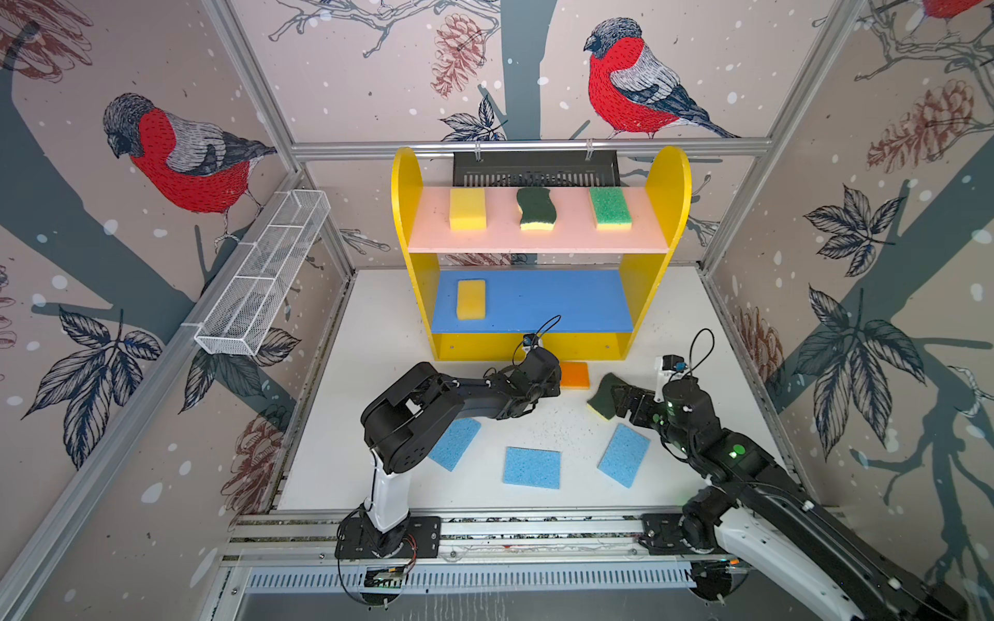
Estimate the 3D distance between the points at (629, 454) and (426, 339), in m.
0.544
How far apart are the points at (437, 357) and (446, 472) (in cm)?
29.0
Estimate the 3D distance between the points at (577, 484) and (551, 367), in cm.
27.5
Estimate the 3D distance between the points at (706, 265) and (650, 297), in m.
0.562
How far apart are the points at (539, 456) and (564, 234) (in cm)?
48.9
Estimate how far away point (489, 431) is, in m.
0.891
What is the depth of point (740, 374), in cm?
99.0
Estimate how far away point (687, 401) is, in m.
0.580
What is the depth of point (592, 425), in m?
0.899
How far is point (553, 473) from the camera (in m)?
0.815
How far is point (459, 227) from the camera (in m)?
0.731
